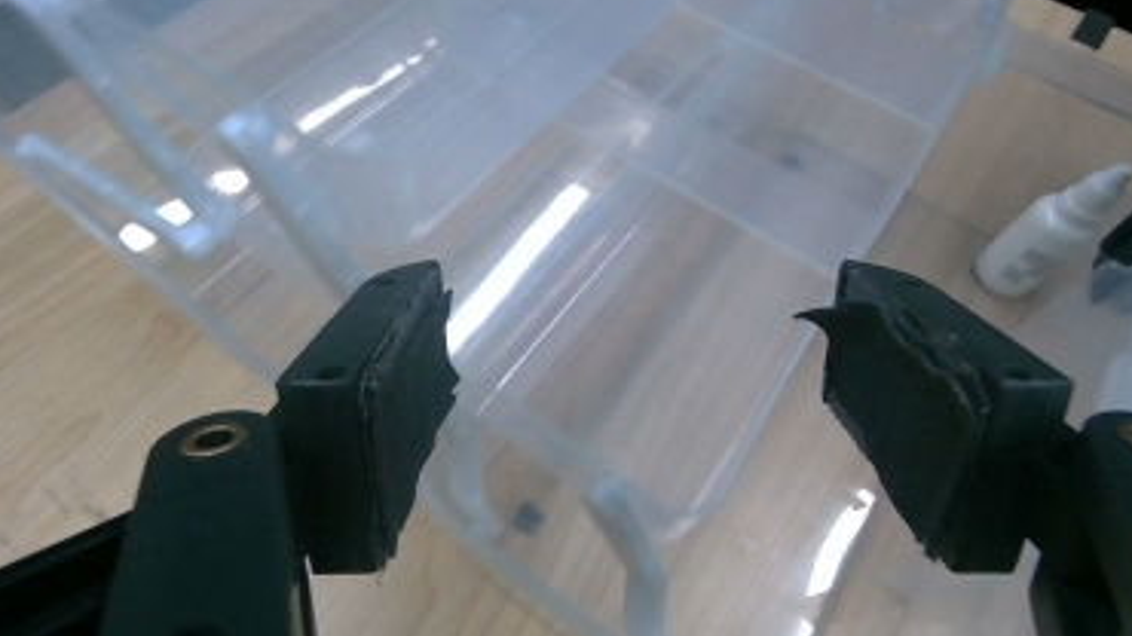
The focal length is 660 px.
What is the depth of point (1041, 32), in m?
0.48
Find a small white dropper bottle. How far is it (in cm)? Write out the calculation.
Pixel: (1047, 230)
Edges: (1036, 199), (1077, 252)
Apparent size = √((1077 - 1036)² + (252 - 199)²) = 67 px
True size ≈ 3.1 cm
Distance = focal length × true size / apparent size = 660 × 3.1 / 67 = 30.5 cm
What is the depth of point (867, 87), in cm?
43.0
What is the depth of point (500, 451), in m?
0.29
